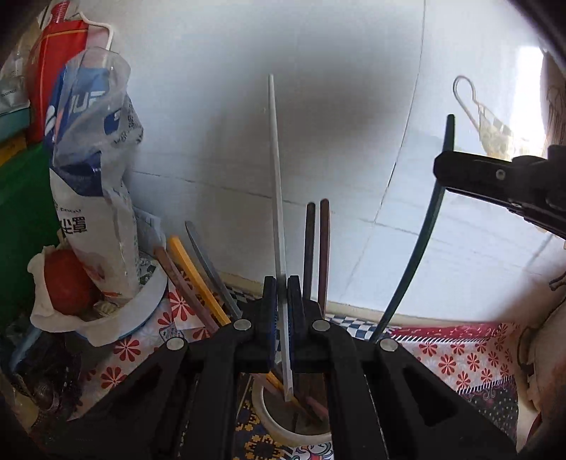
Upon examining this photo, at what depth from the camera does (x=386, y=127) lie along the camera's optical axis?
145mm

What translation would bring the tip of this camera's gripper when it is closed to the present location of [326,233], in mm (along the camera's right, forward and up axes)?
(30, 16, 31)

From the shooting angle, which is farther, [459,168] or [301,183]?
[301,183]

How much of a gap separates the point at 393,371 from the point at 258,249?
0.680 ft

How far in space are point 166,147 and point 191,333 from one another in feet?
0.733

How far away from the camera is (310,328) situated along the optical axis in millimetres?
77

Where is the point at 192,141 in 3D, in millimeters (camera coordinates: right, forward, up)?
(-90, 191, 86)

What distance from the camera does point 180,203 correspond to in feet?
0.785

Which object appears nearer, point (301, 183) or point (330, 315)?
point (301, 183)

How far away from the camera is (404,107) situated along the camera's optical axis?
0.131 metres

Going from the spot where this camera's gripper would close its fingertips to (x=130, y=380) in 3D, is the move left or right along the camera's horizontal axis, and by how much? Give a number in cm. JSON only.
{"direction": "left", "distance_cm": 4.8}

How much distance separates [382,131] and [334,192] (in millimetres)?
69

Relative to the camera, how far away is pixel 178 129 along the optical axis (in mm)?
187

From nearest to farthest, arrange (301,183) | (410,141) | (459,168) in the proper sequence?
(459,168) → (410,141) → (301,183)

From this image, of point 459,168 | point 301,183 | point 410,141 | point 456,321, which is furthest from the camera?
point 456,321

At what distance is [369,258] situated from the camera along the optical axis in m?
0.217

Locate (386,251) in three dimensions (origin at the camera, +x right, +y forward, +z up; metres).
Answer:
(0.107, 0.208, -0.025)

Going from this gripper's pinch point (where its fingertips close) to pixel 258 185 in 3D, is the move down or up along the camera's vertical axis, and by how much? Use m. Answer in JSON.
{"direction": "up", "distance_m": 0.075}

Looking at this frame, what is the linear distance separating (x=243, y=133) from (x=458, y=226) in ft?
0.748

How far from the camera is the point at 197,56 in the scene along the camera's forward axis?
14.0 cm

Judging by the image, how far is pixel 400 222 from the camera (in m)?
0.186

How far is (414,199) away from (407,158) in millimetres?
39

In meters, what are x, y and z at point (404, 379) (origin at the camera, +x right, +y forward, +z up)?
(0.037, 0.047, -0.046)

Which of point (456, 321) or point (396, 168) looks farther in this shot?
point (456, 321)

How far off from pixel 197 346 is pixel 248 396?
192 millimetres

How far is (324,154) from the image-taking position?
171 millimetres

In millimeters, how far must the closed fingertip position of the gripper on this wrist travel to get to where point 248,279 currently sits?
161
